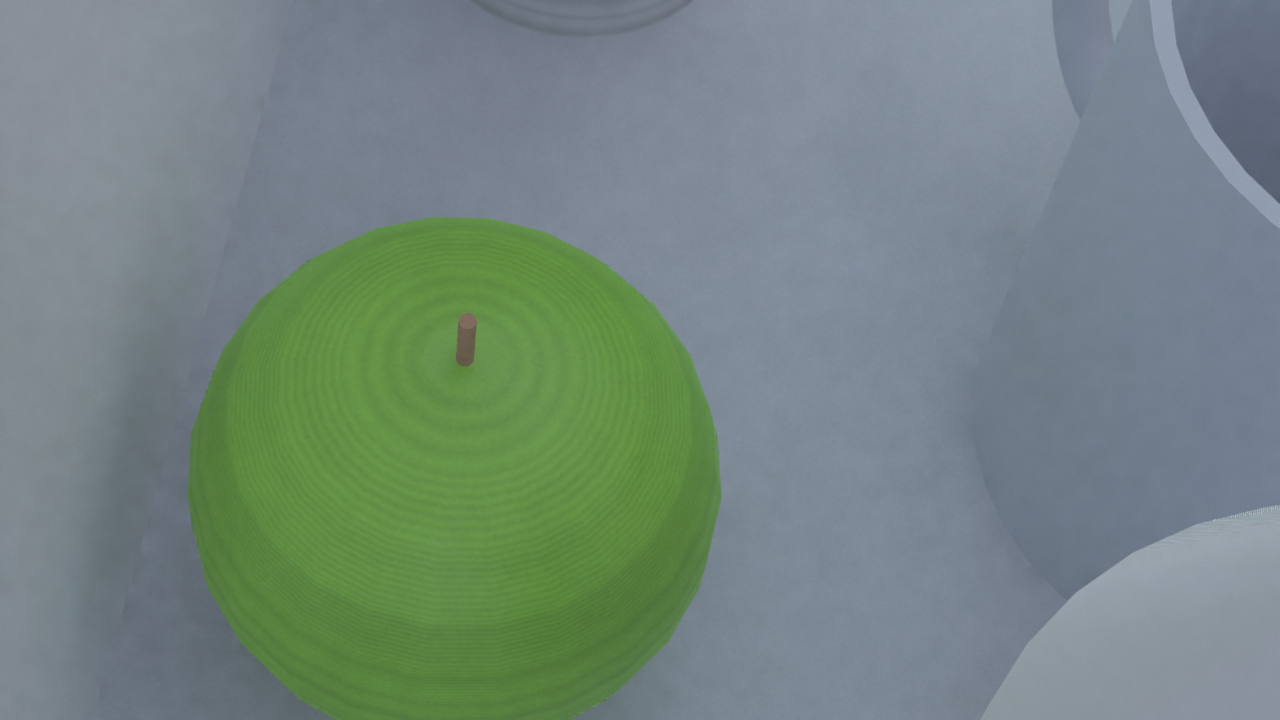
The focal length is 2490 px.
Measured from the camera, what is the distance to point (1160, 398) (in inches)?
14.23

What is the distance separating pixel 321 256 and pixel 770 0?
0.141 m

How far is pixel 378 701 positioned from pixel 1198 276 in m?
0.128

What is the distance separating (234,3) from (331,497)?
102mm

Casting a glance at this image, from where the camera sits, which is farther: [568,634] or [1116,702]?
[568,634]

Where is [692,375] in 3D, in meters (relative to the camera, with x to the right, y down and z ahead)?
(0.008, 0.002, 0.369)

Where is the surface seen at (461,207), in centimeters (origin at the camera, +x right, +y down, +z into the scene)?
(-3.2, -2.7, 44.4)

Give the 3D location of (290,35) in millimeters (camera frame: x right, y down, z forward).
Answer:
(-64, -60, 460)

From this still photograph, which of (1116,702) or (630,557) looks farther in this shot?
(630,557)

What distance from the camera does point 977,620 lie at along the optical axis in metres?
0.413

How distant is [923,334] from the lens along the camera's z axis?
0.440 meters

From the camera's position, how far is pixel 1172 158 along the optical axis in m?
0.332

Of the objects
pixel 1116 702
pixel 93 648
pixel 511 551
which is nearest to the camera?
pixel 1116 702

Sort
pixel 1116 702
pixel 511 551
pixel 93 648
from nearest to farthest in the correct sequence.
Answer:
1. pixel 1116 702
2. pixel 511 551
3. pixel 93 648

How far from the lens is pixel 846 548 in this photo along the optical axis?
41.8 centimetres

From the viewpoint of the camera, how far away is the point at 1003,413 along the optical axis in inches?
16.23

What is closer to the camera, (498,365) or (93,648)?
(498,365)

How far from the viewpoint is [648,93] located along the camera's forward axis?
46.1 cm

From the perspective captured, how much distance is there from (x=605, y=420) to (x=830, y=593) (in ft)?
0.268

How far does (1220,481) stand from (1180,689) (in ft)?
0.635

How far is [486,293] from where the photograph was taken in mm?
351

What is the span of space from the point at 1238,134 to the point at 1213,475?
0.085 meters

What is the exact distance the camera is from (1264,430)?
1.151ft
